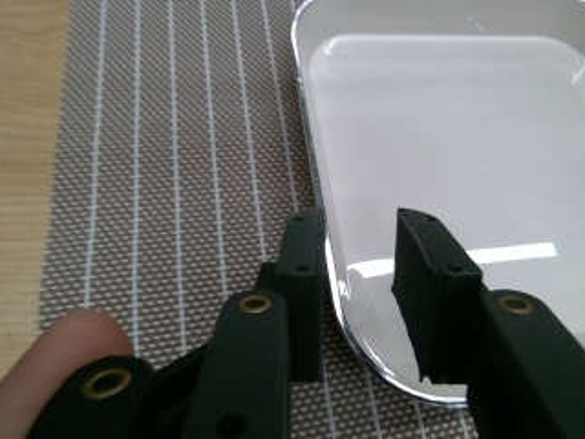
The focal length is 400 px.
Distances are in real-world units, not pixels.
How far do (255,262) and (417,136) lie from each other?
79 millimetres

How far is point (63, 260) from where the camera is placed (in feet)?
0.40

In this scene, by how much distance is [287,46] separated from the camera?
0.532 feet

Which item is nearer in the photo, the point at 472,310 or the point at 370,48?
the point at 472,310

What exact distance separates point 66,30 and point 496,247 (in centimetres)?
17.8

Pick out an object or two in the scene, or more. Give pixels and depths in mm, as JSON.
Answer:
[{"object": "white tray", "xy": [507, 165], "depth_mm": 148}]

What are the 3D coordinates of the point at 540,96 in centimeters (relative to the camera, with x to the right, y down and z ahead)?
(10.8, -5.4, 16.4)

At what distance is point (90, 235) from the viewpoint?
0.13 metres

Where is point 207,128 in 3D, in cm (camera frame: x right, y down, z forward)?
(-3.0, -3.2, 14.4)

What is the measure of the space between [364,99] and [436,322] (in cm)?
10.7

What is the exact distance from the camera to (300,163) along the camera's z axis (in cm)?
14.1

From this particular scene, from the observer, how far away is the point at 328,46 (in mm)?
164

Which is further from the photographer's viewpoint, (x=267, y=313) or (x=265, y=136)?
(x=265, y=136)

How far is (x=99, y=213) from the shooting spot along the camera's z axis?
129 mm

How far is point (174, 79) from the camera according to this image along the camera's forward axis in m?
0.15

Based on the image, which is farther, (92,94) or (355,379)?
(92,94)

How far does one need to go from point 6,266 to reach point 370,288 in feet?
0.35

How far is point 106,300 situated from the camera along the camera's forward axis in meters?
0.12
